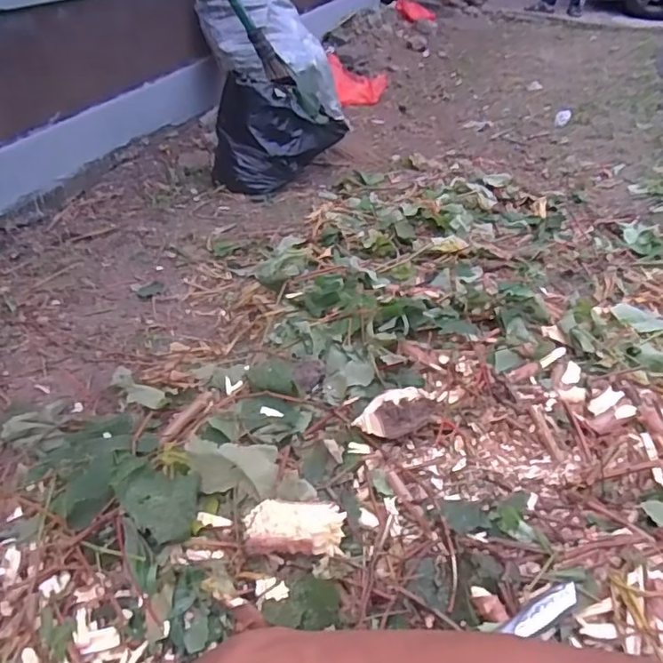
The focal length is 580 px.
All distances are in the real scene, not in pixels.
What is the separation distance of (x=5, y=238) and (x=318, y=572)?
1.223m

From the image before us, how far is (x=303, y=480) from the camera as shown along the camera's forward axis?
0.826 meters

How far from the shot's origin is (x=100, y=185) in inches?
68.42

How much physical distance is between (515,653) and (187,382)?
0.845 meters

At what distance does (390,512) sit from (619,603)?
0.995ft

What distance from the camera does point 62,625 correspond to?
0.683 m

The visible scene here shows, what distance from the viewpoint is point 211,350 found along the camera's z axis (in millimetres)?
1146

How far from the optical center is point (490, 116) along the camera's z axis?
2.612 metres

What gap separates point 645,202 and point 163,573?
1812 mm

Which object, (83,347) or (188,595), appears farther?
(83,347)

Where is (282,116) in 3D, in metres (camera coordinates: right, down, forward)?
(-0.148, -0.644, 1.727)

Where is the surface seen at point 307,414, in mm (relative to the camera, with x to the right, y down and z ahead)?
(-40, 136, 945)

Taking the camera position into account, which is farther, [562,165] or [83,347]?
[562,165]

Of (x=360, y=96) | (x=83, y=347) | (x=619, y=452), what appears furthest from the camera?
(x=360, y=96)

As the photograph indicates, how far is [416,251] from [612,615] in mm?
957

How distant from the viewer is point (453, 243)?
1.433 meters

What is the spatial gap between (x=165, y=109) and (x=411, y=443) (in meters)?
1.640

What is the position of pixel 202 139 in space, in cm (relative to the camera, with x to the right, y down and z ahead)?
(-47.3, -70.0, 210.6)

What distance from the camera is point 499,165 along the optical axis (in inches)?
81.86

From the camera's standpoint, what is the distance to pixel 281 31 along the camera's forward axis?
210.3 cm

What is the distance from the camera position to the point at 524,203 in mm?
1733

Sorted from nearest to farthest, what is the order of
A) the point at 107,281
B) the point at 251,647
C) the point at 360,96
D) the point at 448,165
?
the point at 251,647, the point at 107,281, the point at 448,165, the point at 360,96

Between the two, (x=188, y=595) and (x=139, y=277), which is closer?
(x=188, y=595)
